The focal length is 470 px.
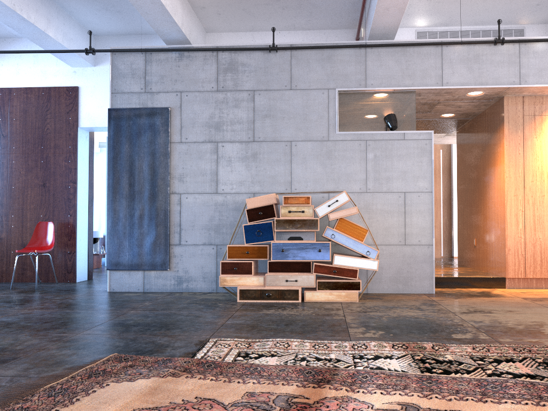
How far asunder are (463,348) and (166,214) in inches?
171

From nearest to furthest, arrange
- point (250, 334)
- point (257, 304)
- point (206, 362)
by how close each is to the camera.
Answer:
point (206, 362) < point (250, 334) < point (257, 304)

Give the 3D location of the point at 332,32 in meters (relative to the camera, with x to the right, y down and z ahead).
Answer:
(0.60, -2.87, 7.42)

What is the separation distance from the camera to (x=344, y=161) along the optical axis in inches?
249

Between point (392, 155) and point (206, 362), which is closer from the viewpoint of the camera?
point (206, 362)

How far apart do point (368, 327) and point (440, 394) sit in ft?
5.69

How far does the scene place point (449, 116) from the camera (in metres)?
7.87

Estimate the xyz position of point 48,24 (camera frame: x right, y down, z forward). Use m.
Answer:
(-3.30, -2.57, 6.37)

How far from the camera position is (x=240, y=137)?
6.40 m

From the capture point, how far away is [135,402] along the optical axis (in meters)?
2.27

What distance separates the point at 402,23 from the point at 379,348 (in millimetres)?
5593

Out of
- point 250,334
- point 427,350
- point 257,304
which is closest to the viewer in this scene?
point 427,350

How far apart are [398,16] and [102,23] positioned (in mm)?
4418

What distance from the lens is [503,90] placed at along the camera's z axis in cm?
639

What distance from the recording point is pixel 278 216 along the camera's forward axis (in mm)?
5919

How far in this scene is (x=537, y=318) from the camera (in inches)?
177

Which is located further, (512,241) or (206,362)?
(512,241)

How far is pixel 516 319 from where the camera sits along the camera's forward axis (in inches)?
174

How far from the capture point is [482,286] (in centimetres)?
670

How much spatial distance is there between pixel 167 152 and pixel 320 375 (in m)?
4.57

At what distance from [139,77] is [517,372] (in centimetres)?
581

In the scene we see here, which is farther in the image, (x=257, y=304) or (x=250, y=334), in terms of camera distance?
(x=257, y=304)

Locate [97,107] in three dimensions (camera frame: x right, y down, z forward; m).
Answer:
(-3.17, -1.74, 7.61)
